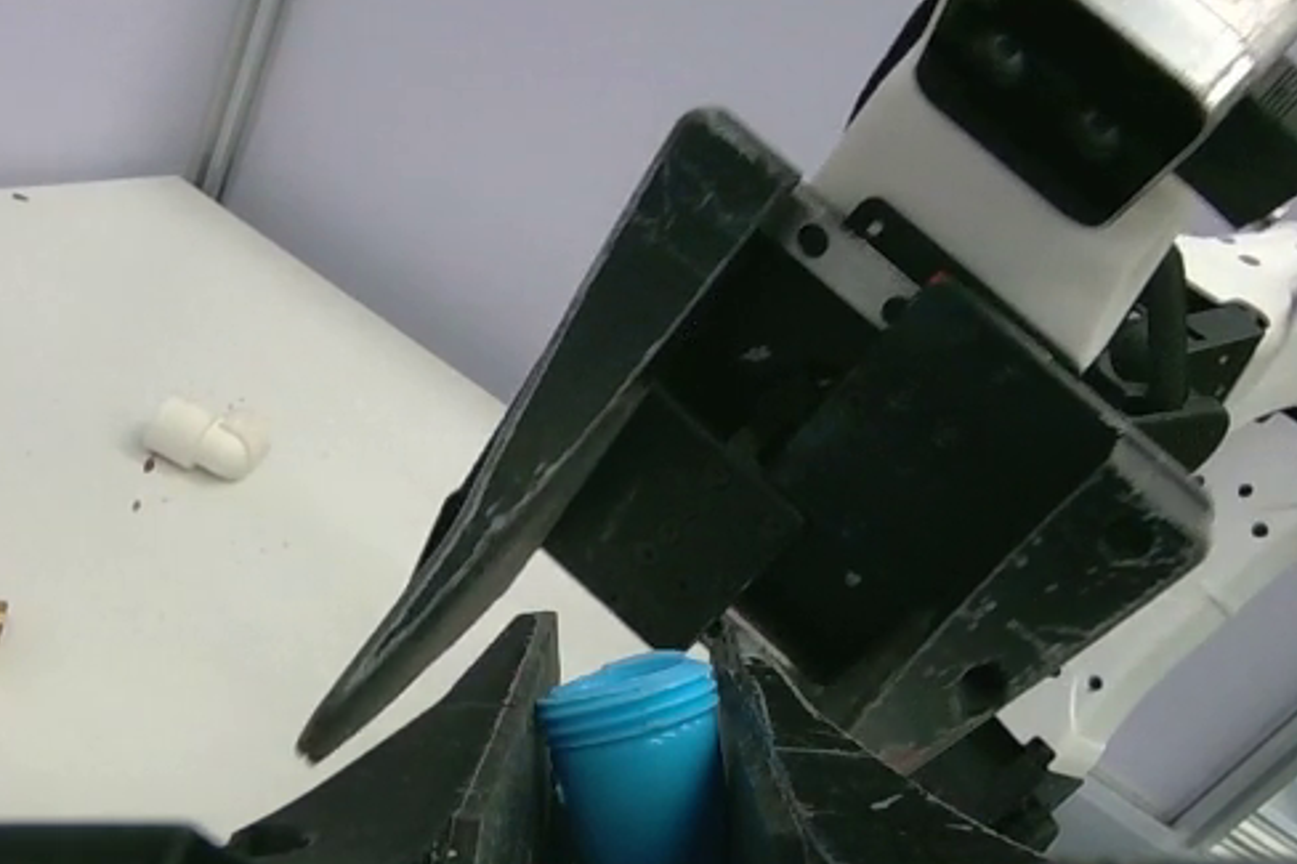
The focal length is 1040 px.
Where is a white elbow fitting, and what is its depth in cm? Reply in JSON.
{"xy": [182, 434], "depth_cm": 59.9}
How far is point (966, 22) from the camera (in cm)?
15.5
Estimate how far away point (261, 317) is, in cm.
79.8
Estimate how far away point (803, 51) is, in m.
0.756
